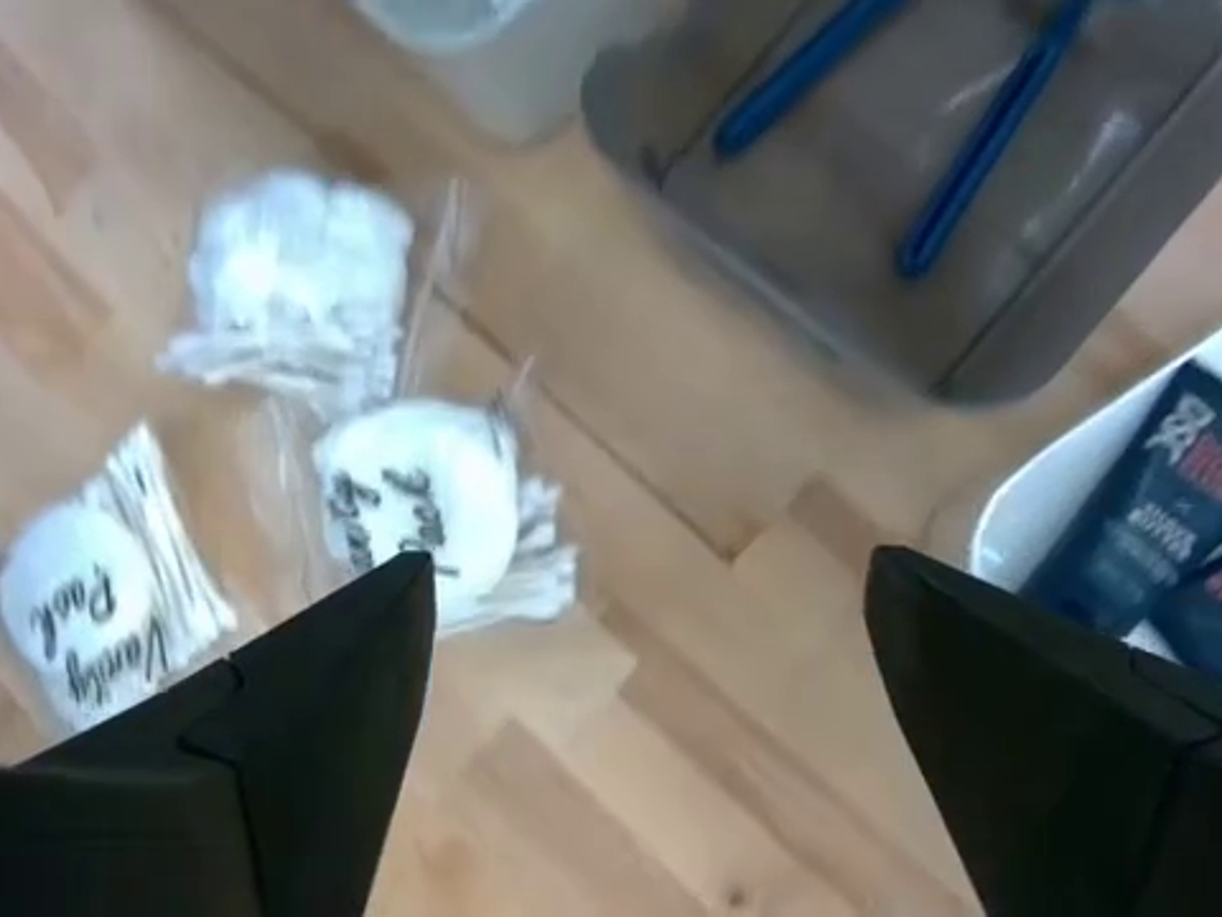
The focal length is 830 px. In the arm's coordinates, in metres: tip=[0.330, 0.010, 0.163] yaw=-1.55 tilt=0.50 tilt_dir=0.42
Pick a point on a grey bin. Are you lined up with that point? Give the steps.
Grey bin: at (1182, 75)
Where the gripper would land: (732, 558)
Offset right in the picture ~ 0.147 m
Offset up in the picture ~ 0.156 m
Picture right, in the arm's axes = (cos(yaw), sin(yaw)) = (cos(-1.55), sin(-1.55)) = (0.021, -1.000)
Picture up, in the arm's axes = (-sin(yaw), cos(yaw)) = (1.000, 0.021)
Move = offset right * picture right + offset up * picture up = 0.147 * (0.021, -1.000) + 0.156 * (1.000, 0.021) = (0.159, -0.144) m
Goal = tip + move = (0.330, 0.010) + (0.159, -0.144) = (0.489, -0.134) m
Length of the move = sqrt(0.159**2 + (-0.144)**2) = 0.215 m
Lined up (within 0.02 m)? 0.215 >= 0.02, so no
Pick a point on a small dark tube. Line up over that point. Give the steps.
Small dark tube: at (1210, 459)
Where the gripper would land: (732, 558)
Offset right in the picture ~ 0.142 m
Offset up in the picture ~ 0.030 m
Picture right, in the arm's axes = (cos(yaw), sin(yaw)) = (cos(-1.55), sin(-1.55)) = (0.021, -1.000)
Picture up, in the arm's axes = (-sin(yaw), cos(yaw)) = (1.000, 0.021)
Move = offset right * picture right + offset up * picture up = 0.142 * (0.021, -1.000) + 0.030 * (1.000, 0.021) = (0.033, -0.141) m
Goal = tip + move = (0.330, 0.010) + (0.033, -0.141) = (0.363, -0.131) m
Length of the move = sqrt(0.033**2 + (-0.141)**2) = 0.145 m
Lined up before moving (within 0.02 m)? 0.145 >= 0.02, so no
